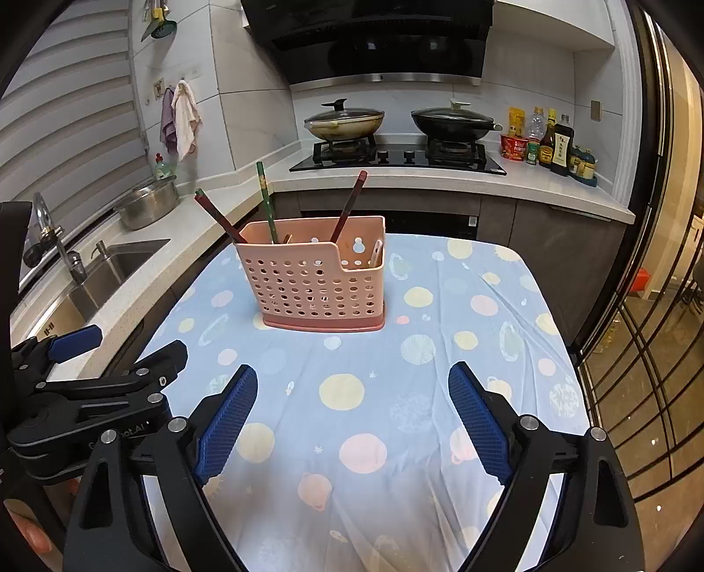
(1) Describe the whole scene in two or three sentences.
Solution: A kitchen is seen through a wide-angle lens, with black gripper jaws with blue pads reaching in from the lower edges. A table with a blue patterned cloth holds a pink perforated basket with a few sticks or utensil handles standing in it. Behind it, a pale counter runs around the corner with a sink on the left and two lidded pans on a stove below a black range hood.
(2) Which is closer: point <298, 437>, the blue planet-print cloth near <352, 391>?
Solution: point <298, 437>
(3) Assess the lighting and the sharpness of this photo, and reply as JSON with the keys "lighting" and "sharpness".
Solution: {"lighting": "bright and fairly even", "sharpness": "mostly clear"}
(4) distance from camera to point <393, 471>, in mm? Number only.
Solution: 228
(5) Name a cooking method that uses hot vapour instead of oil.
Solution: Steaming
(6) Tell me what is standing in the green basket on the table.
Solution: The basket is pink, not green, and it holds a few long, thin red and green sticks or handles.
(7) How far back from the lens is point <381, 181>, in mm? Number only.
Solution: 750
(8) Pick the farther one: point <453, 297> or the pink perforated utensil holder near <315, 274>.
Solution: point <453, 297>
